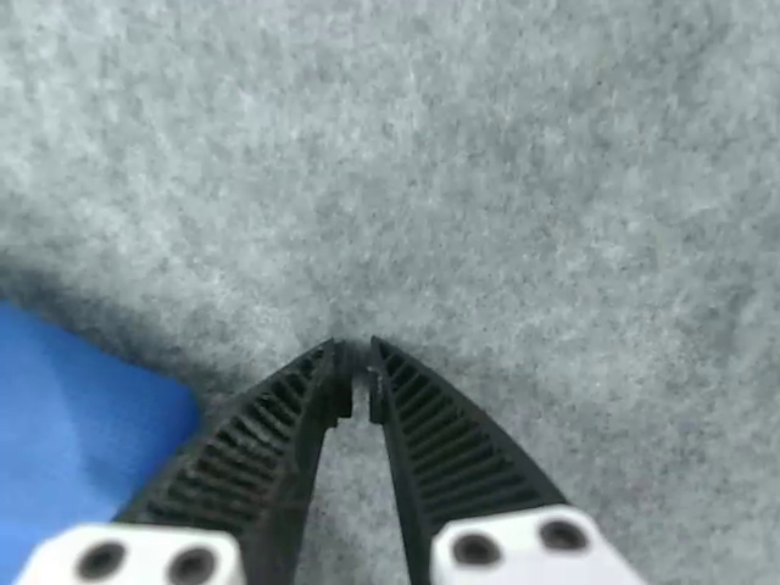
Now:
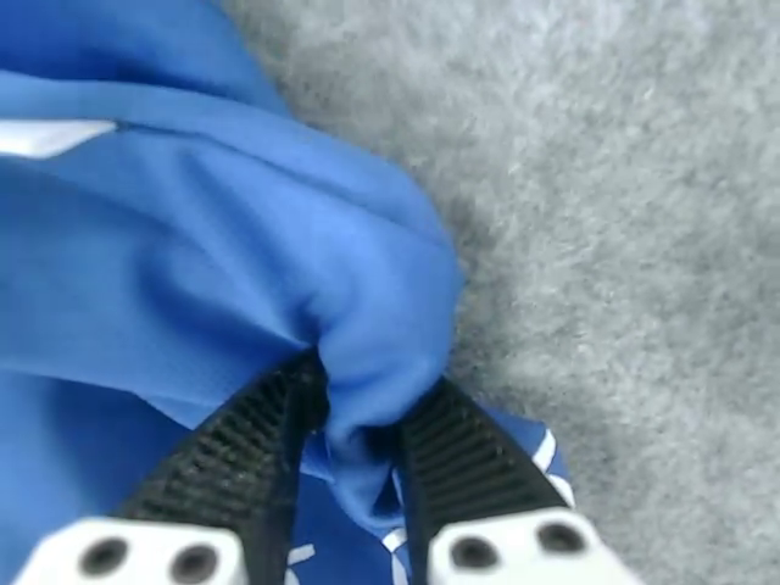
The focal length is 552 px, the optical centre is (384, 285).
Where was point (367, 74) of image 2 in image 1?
out of view
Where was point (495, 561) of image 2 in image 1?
on the gripper
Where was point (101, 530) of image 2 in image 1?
on the gripper
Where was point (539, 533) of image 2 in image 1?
on the gripper
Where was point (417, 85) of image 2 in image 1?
out of view
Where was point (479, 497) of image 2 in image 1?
on the gripper
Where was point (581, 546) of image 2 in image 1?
on the gripper
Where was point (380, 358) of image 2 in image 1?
out of view
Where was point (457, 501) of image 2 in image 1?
on the gripper
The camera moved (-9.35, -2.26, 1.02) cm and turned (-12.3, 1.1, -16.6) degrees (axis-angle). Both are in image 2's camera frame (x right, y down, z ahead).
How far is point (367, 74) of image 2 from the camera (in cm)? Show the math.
Match in image 1: out of view, so can't triangulate
Estimated depth ≈ 9.2 cm
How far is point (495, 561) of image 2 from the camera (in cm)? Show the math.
Match in image 1: it moves with the camera, so can't triangulate
Estimated depth ≈ 7.1 cm
